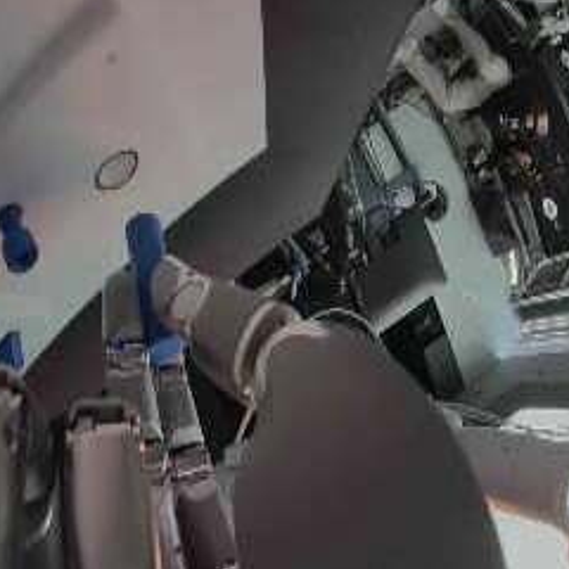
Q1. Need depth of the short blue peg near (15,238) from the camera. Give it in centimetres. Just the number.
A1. 9.2

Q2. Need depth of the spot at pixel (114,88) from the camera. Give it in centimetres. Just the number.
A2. 10.3

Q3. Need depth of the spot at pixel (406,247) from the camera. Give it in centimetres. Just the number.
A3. 151.5

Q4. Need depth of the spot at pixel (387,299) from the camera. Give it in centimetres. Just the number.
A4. 153.4

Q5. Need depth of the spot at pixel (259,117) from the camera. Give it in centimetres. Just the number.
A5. 20.2

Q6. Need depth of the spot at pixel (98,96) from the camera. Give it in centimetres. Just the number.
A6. 9.9

